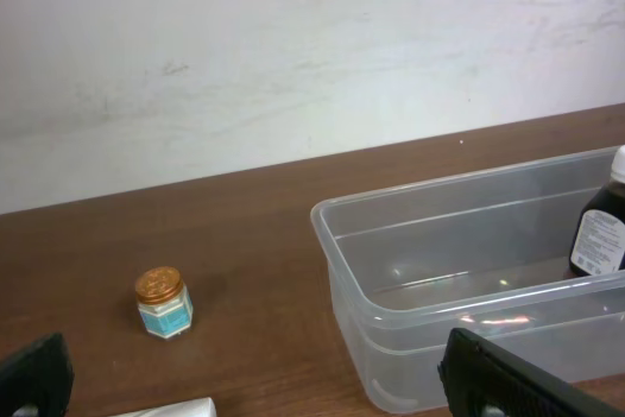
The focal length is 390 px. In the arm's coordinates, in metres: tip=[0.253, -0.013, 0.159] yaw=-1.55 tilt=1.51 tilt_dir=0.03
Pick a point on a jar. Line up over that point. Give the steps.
Jar: pixel (165, 307)
Where the gripper would land: below the image
Offset right in the image ≈ -0.095 m
Offset up in the image ≈ 0.171 m
Image right, in the arm's axes = (cos(yaw), sin(yaw)) = (cos(-1.55), sin(-1.55)) = (0.021, -1.000)
Image up, in the arm's axes = (-sin(yaw), cos(yaw)) = (1.000, 0.021)
Move = offset right * image right + offset up * image up = -0.095 * (0.021, -1.000) + 0.171 * (1.000, 0.021) = (0.169, 0.099) m
Goal = tip + move = (0.253, -0.013) + (0.169, 0.099) = (0.422, 0.086) m
Length of the move = sqrt(0.169^2 + 0.099^2) = 0.196 m
Lined up already (within 0.02 m)? 0.196 >= 0.02, so no
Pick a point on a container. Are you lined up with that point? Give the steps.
Container: pixel (447, 247)
Where the gripper would land: below the image
Offset right in the image ≈ 0.146 m
Offset up in the image ≈ 0.210 m
Image right, in the arm's axes = (cos(yaw), sin(yaw)) = (cos(-1.55), sin(-1.55)) = (0.021, -1.000)
Image up, in the arm's axes = (-sin(yaw), cos(yaw)) = (1.000, 0.021)
Move = offset right * image right + offset up * image up = 0.146 * (0.021, -1.000) + 0.210 * (1.000, 0.021) = (0.213, -0.142) m
Goal = tip + move = (0.253, -0.013) + (0.213, -0.142) = (0.466, -0.155) m
Length of the move = sqrt(0.213^2 + (-0.142)^2) = 0.256 m
Lined up (within 0.02 m)? 0.256 >= 0.02, so no
